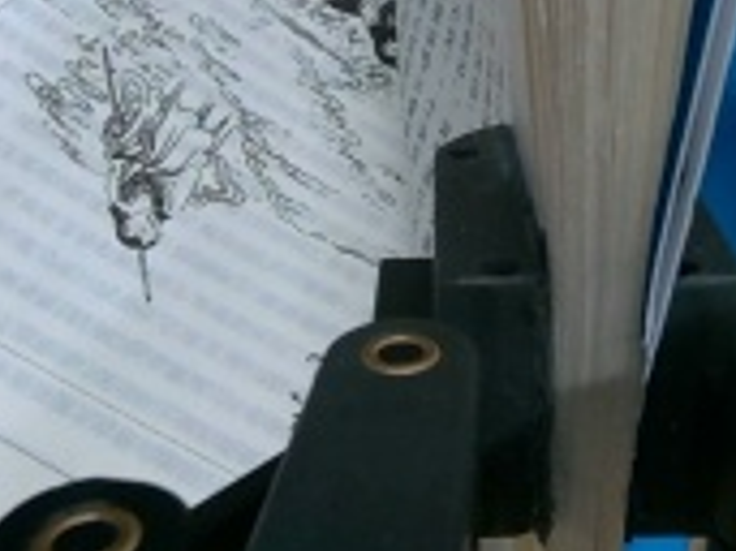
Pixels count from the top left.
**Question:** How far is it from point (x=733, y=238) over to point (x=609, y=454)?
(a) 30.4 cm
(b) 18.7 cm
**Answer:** (b)

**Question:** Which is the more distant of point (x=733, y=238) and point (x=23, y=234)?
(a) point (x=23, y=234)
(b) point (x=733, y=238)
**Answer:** (b)

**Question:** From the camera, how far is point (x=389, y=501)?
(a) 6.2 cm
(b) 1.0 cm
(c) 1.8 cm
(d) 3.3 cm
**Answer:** (a)

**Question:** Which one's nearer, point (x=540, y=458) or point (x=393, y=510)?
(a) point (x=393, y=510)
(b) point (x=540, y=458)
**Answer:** (a)

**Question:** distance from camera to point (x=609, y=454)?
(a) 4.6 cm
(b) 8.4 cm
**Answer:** (b)

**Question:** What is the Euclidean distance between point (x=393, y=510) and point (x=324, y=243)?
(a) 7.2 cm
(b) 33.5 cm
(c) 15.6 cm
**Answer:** (c)

